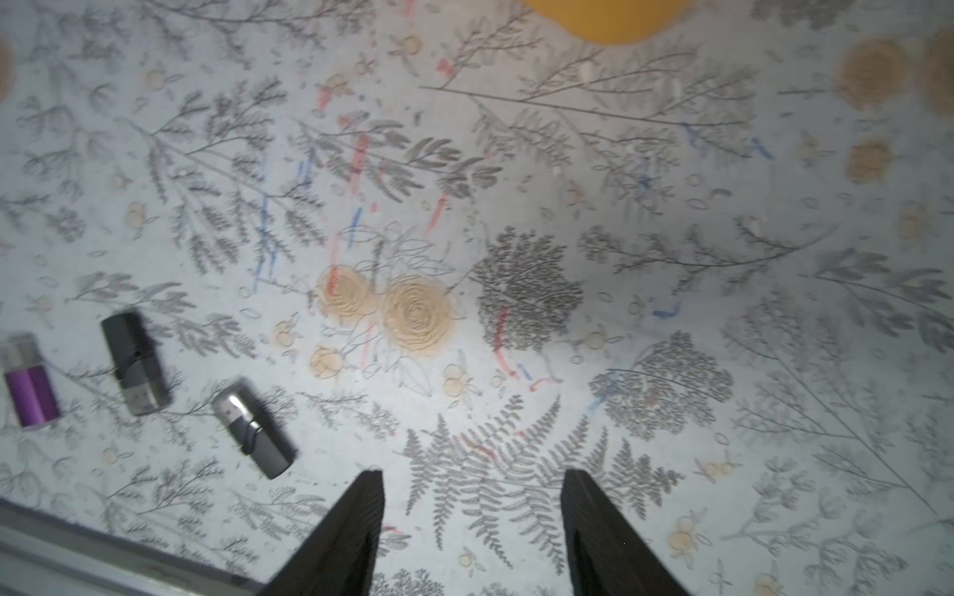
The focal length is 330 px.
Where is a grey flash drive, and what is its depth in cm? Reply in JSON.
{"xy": [256, 437], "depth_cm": 18.7}
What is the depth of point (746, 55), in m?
0.163
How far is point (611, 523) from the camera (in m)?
0.072
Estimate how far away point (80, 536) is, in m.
0.207
